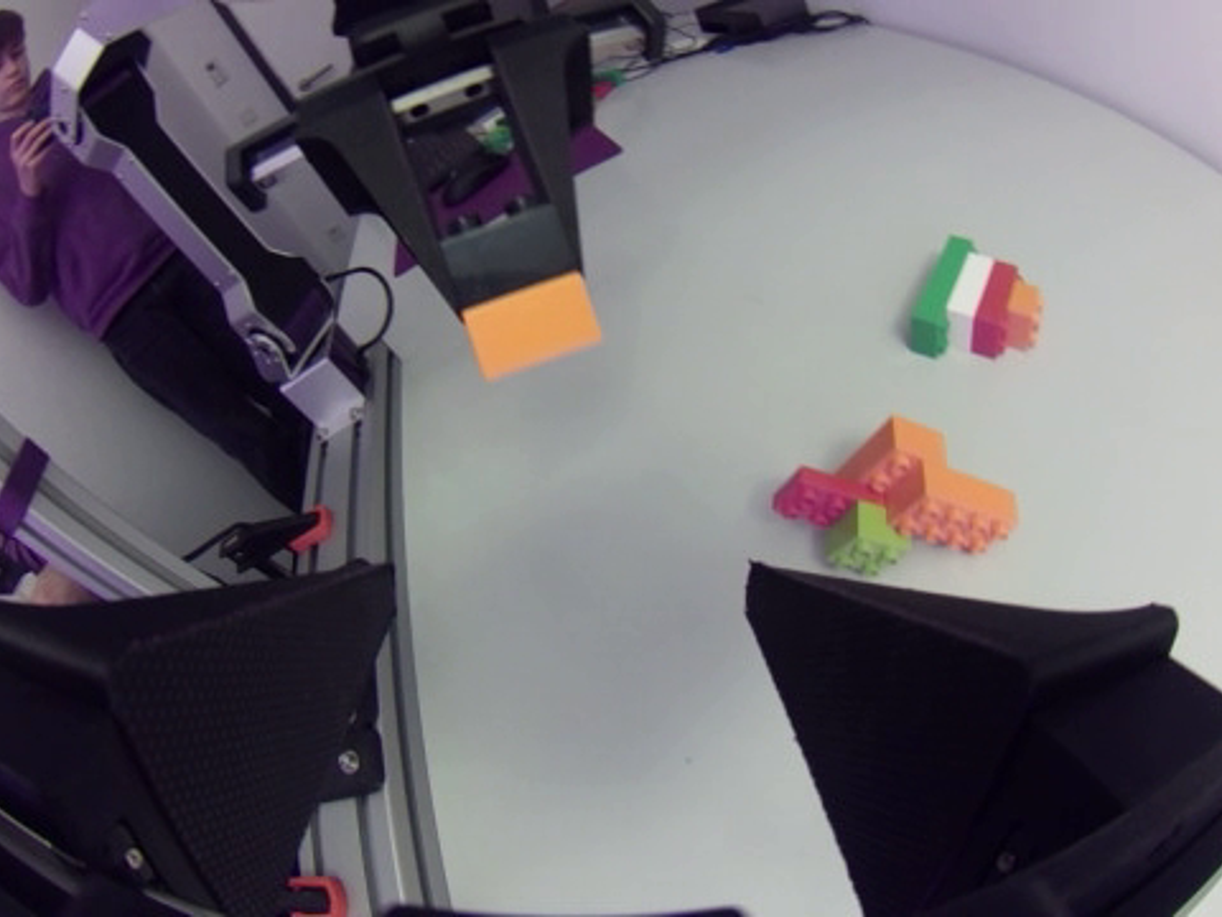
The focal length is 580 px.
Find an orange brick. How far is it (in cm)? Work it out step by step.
Pixel: (530, 327)
Opposite edges: (471, 346), (591, 305)
Size in pixels = sqrt((591 - 471)^2 + (346 - 305)^2) = 127 px
Real size ≈ 3.2 cm
Distance = focal length * real size / size in pixels = 580 * 3.2 / 127 = 14.6 cm
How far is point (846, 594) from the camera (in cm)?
7.6
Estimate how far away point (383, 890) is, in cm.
21.3
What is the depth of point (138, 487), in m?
1.135
